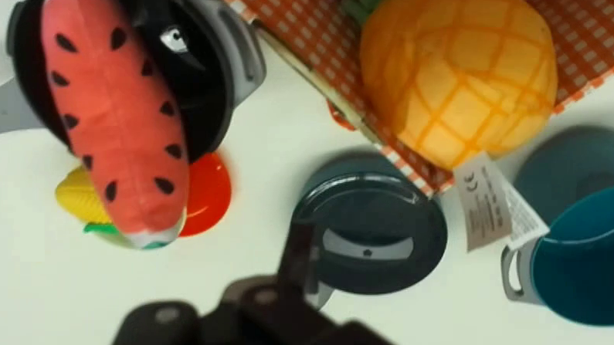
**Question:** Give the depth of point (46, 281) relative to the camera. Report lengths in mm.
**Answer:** I'd estimate 502 millimeters.

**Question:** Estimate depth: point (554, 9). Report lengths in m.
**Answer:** Estimated at 0.305 meters.

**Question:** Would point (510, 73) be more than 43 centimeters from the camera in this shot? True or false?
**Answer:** False

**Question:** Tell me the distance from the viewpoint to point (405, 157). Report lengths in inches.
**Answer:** Around 11.6 inches.

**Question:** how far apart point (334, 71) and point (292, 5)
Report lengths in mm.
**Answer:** Best guess: 39 millimeters.

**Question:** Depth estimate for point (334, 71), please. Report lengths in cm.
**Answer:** Somewhere near 28.2 centimeters.

